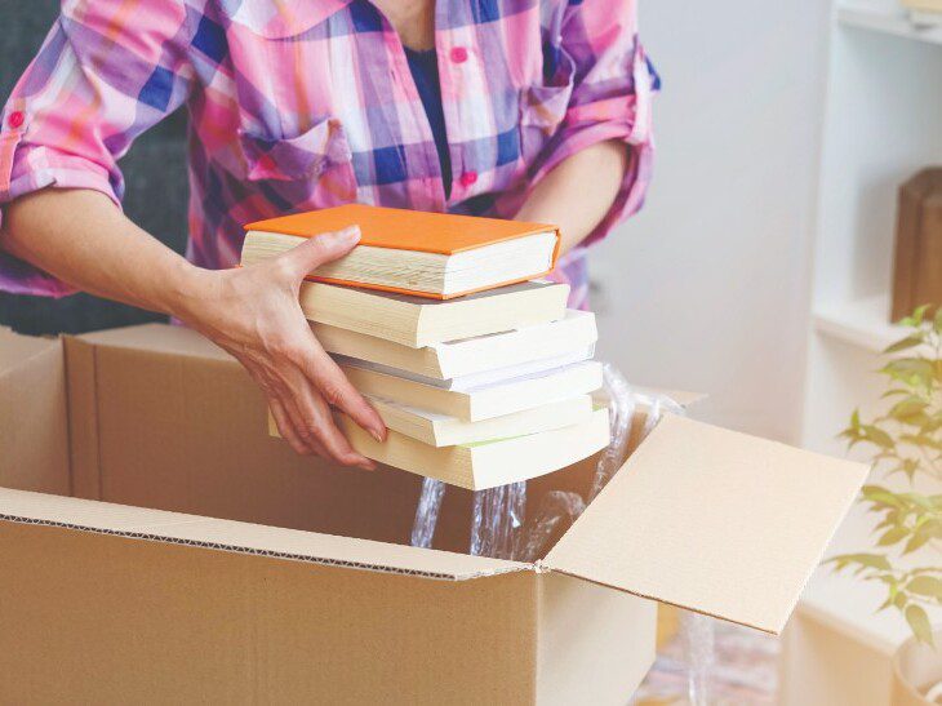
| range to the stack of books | 1.29 m. |
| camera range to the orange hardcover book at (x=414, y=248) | 1.28 m. |
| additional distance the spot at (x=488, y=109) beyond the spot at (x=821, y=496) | 0.38 m. |
